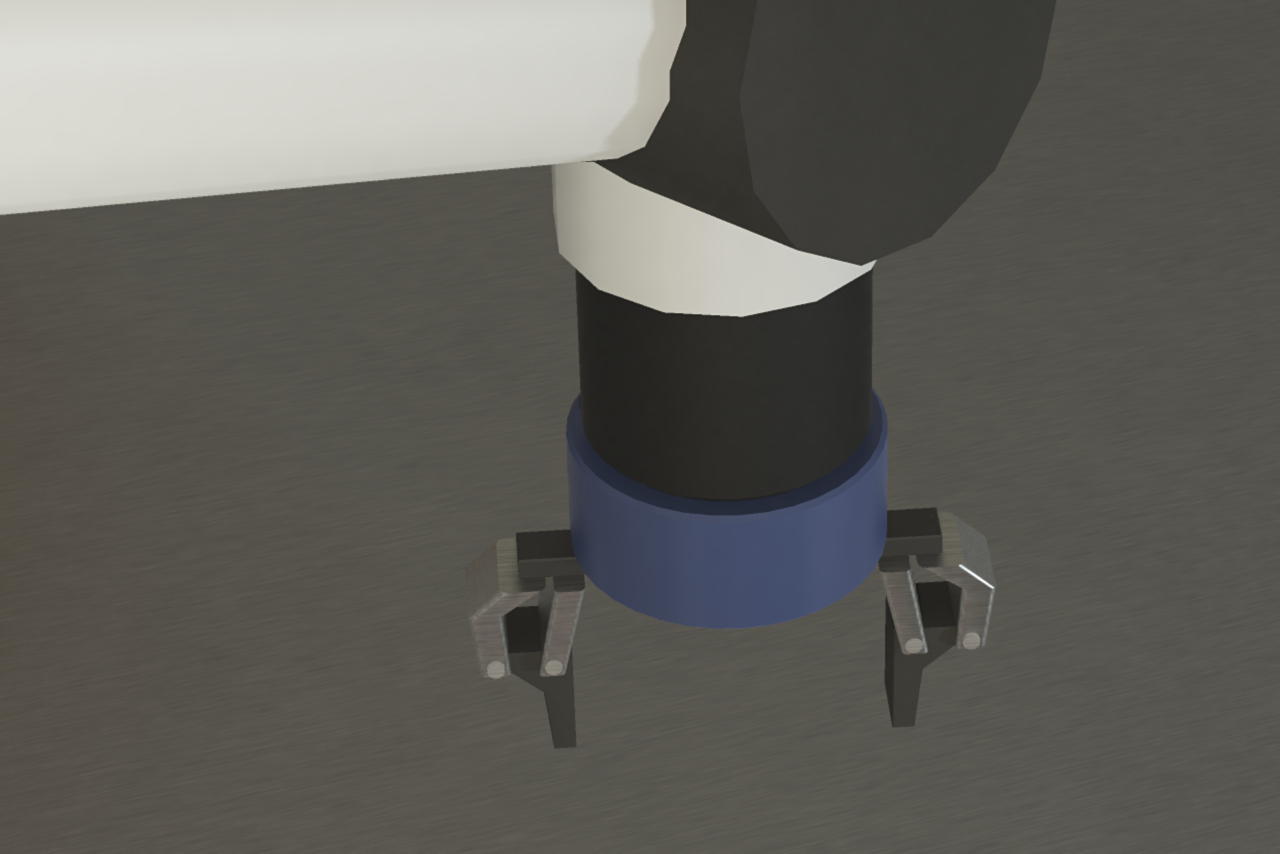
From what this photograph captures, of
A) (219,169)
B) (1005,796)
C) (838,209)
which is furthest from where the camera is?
(1005,796)

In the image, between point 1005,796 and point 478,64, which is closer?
point 478,64

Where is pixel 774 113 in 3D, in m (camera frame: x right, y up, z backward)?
(0.030, 0.069, -0.967)

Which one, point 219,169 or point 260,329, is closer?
point 219,169

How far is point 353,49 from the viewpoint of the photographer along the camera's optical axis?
900 mm

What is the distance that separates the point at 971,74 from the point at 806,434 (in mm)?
107

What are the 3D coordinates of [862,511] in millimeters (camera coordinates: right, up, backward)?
(56, -21, -1094)

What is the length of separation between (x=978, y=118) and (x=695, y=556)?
0.136 m

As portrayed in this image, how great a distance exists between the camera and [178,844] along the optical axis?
1.789 m

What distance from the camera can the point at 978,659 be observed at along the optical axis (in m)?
1.944

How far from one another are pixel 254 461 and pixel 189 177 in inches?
47.81

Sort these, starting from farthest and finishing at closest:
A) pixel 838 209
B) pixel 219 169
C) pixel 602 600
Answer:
1. pixel 602 600
2. pixel 838 209
3. pixel 219 169

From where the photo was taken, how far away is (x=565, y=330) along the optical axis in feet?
7.386

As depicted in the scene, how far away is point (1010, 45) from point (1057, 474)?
1103 mm

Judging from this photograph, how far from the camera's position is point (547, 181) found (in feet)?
7.972

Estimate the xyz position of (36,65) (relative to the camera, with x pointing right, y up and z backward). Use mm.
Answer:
(-116, 70, -845)

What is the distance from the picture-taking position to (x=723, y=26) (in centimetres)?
95.8

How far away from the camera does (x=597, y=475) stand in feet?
3.572

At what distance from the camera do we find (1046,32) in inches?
40.54

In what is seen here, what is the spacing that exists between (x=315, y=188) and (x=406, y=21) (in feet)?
4.958

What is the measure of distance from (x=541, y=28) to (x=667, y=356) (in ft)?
0.454

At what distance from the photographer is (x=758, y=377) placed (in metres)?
1.054
